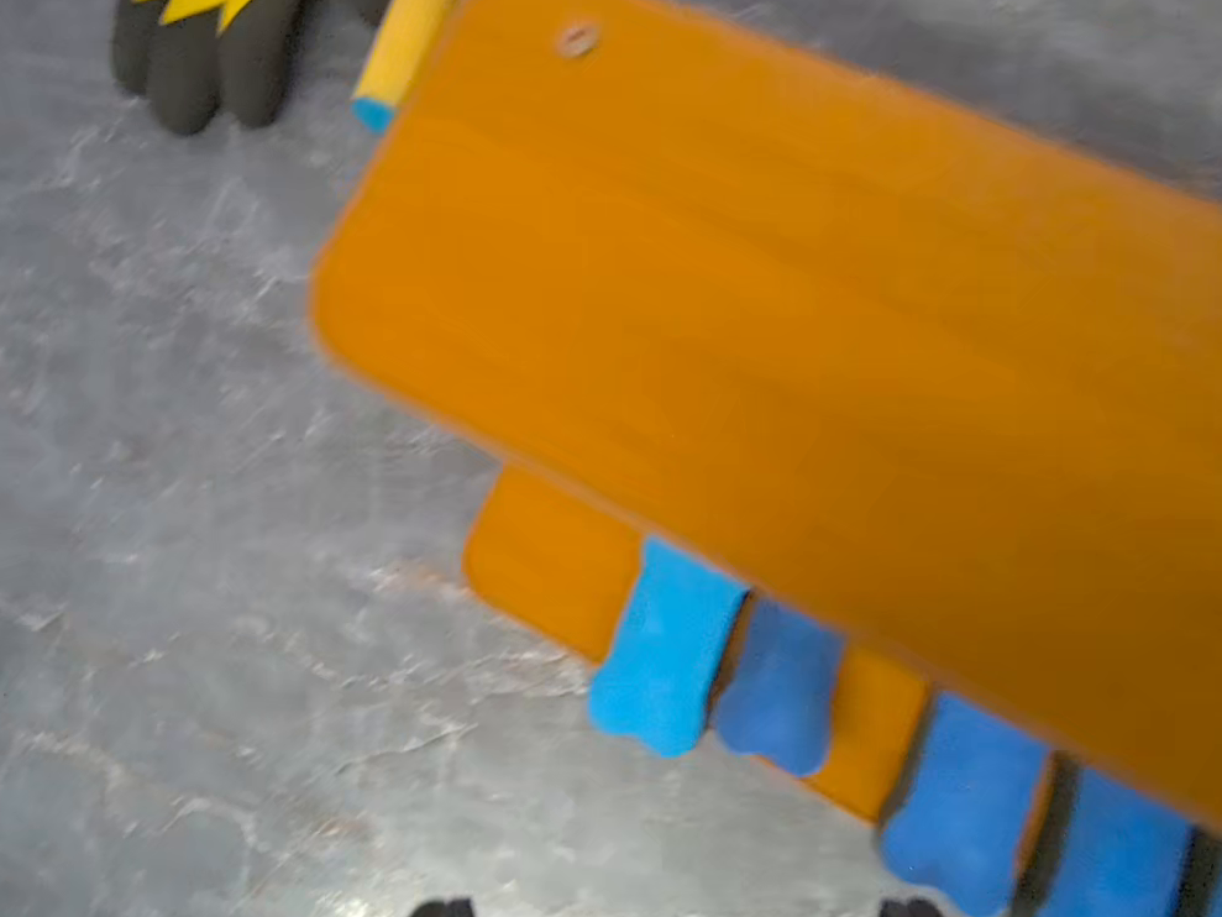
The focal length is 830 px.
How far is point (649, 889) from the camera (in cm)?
27.8
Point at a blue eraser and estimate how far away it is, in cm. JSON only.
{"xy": [649, 696], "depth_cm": 25.7}
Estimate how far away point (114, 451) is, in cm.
33.8
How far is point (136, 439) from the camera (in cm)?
33.8
